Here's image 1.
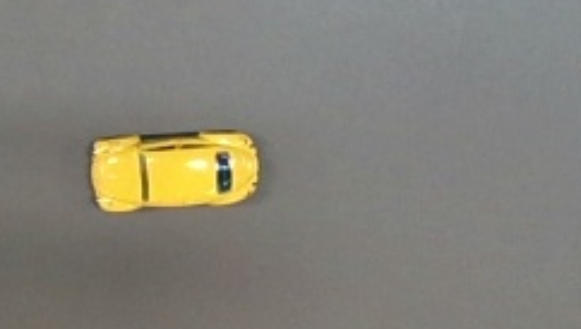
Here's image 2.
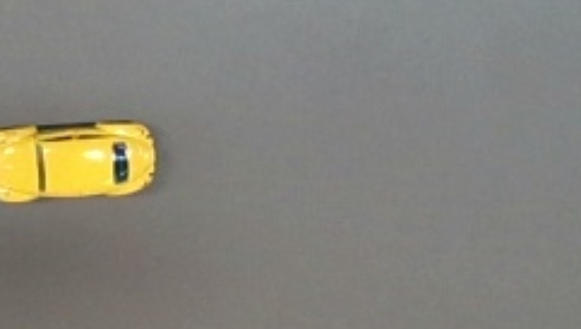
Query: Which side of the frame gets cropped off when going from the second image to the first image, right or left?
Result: Right
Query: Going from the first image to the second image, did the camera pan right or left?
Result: Right
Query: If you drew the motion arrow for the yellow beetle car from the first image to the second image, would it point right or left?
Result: Left
